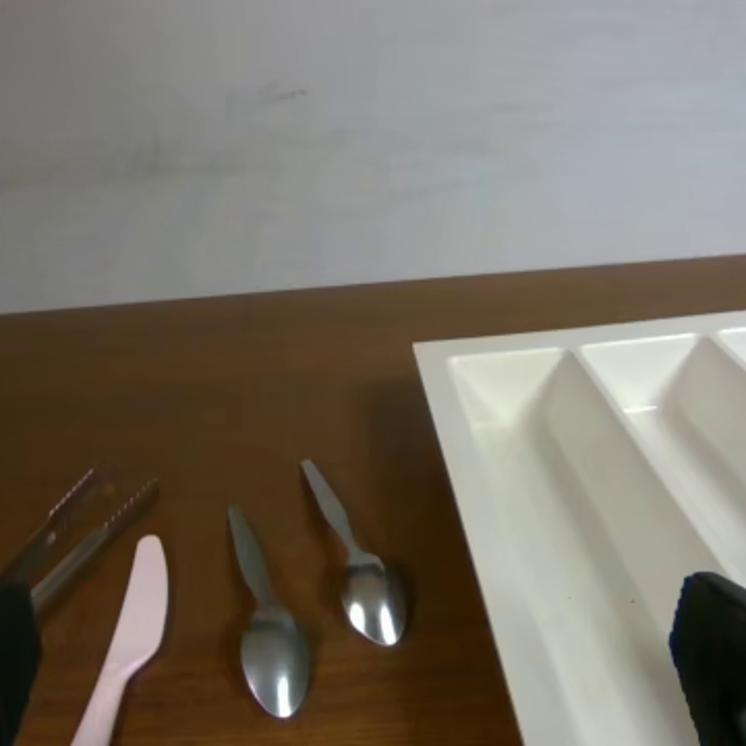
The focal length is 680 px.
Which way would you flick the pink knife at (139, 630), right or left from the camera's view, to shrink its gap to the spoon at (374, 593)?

right

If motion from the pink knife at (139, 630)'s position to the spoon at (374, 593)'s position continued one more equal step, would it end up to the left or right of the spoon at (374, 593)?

right

